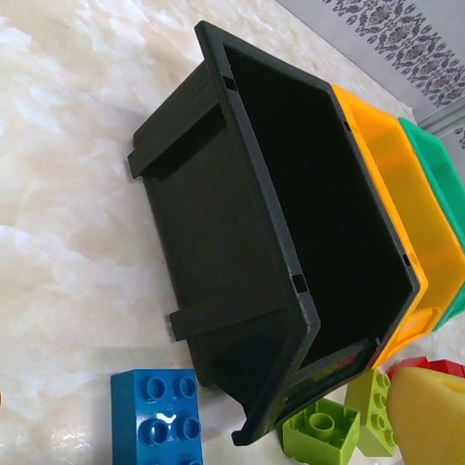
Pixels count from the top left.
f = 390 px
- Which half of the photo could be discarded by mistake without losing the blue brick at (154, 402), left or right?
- right
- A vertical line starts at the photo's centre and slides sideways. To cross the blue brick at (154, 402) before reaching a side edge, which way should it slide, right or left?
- left
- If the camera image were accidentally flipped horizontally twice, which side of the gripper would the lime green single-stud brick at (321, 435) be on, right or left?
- right
